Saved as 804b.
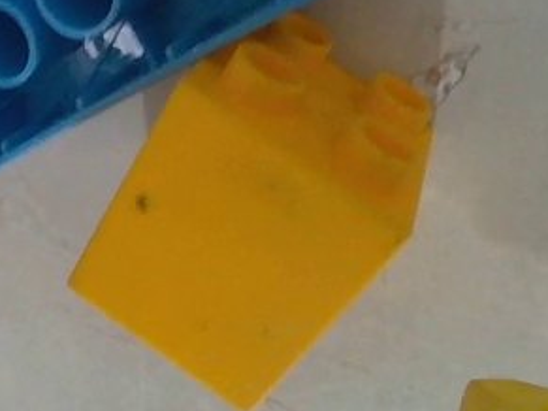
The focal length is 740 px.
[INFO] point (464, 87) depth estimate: 11 cm
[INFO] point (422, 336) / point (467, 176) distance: 3 cm
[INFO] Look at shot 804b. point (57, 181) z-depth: 14 cm
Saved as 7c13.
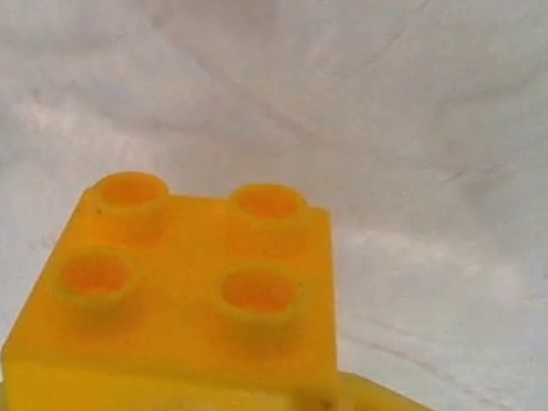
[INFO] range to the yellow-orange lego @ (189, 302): 7 cm
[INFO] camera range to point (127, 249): 8 cm
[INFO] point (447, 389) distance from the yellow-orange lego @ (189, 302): 7 cm
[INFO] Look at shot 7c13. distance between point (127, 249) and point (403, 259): 5 cm
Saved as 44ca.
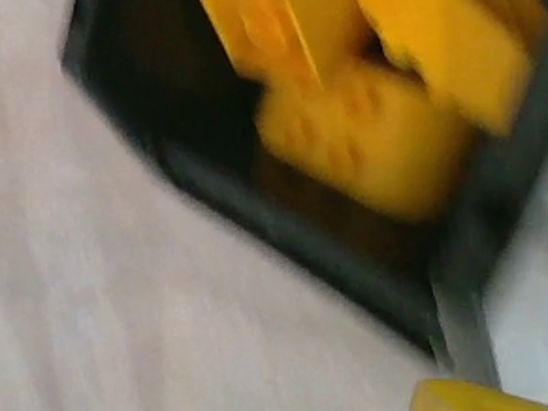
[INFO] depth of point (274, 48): 19 cm
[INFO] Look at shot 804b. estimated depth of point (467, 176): 11 cm
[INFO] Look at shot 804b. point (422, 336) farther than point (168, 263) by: 3 cm
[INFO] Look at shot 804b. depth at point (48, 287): 15 cm
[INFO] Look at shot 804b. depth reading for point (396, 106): 10 cm
